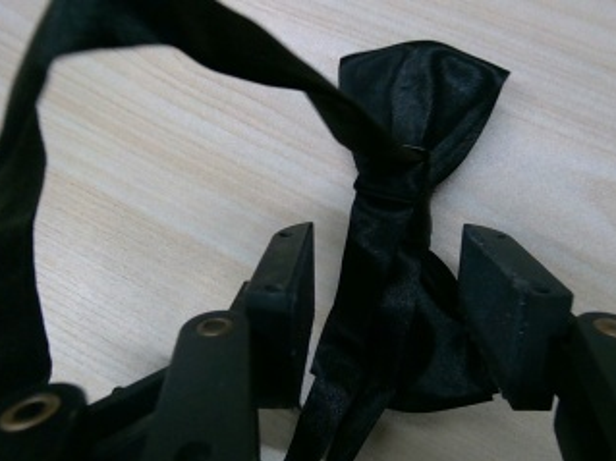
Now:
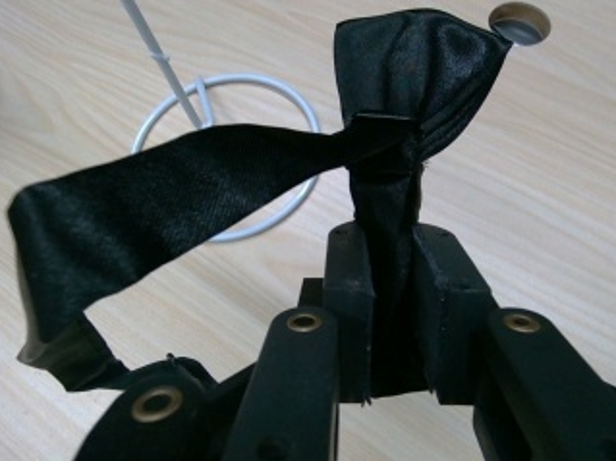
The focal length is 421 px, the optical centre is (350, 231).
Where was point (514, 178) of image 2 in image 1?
out of view
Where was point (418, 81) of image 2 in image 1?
moved
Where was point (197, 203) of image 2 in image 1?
moved
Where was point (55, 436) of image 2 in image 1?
out of view
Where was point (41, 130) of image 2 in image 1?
out of view
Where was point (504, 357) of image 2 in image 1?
on the gripper
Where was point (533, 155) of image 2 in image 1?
out of view
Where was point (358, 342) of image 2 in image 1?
on the gripper
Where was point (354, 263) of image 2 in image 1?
on the gripper
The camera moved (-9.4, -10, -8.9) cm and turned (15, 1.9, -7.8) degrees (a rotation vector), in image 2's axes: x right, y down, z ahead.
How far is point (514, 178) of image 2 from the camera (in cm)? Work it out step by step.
In image 1: out of view, so can't triangulate
Depth ≈ 28.2 cm
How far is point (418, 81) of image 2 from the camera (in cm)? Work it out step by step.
In image 1: it moved, so can't triangulate
Depth ≈ 8.9 cm
